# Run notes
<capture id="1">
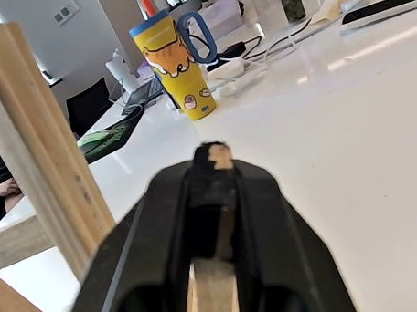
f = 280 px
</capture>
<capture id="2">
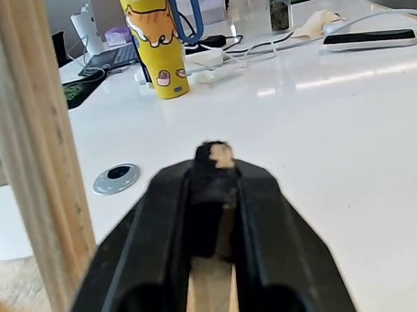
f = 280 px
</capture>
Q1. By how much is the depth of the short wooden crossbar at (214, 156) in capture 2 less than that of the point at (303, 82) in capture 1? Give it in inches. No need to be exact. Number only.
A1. 15

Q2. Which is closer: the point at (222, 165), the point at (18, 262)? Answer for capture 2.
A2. point at (222, 165)

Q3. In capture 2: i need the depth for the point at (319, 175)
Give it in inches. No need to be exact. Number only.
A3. 10

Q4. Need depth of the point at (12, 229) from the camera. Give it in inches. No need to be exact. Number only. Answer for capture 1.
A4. 7

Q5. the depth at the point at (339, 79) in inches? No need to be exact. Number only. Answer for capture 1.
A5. 16

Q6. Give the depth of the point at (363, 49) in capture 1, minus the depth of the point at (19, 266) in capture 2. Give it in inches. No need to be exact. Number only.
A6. 9

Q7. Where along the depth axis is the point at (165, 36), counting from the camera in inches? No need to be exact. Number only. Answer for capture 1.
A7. 20

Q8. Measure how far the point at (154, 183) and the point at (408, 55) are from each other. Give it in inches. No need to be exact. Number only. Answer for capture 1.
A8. 16

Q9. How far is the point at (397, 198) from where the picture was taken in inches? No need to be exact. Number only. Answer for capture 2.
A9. 9

